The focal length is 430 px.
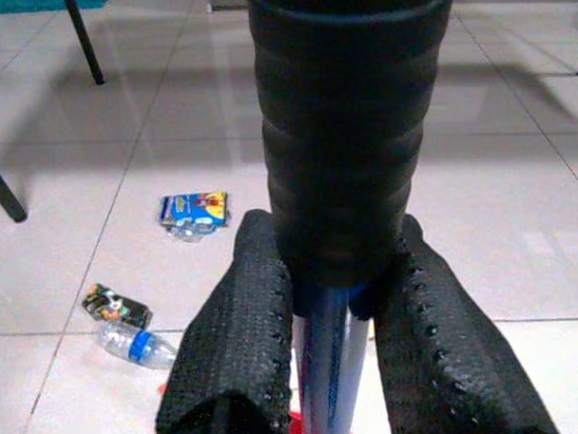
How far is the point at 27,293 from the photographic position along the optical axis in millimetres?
842

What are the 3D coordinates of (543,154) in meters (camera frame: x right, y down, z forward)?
(0.639, -0.156, 1.051)

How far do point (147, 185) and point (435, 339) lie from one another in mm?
1034

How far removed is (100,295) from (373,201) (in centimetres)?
82.9

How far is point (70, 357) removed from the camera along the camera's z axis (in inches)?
29.63

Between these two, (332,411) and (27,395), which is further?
(27,395)

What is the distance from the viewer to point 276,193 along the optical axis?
6.9 centimetres

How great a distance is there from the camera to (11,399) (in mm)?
714

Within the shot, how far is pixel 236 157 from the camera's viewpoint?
3.534 feet

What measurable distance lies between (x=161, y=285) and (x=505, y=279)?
0.664 metres

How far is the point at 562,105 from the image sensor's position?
1.189 metres

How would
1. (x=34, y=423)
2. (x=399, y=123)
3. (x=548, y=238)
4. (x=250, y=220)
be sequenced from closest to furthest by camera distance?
(x=399, y=123), (x=250, y=220), (x=34, y=423), (x=548, y=238)

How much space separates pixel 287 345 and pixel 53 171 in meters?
1.172

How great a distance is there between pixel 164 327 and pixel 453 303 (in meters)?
0.774

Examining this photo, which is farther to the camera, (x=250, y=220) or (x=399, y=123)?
(x=250, y=220)

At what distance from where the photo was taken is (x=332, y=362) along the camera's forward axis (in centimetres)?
9.9

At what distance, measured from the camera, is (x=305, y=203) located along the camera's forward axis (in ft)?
0.214

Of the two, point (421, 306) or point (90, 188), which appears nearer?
point (421, 306)

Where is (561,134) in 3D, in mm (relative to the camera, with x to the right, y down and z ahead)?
(721, -217, 1103)

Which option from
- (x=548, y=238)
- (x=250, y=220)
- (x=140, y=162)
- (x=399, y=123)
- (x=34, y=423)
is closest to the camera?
(x=399, y=123)

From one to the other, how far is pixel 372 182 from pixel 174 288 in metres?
0.816

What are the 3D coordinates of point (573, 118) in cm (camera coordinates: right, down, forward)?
(78.4, -27.0, 114.7)

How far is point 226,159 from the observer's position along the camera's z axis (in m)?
1.073
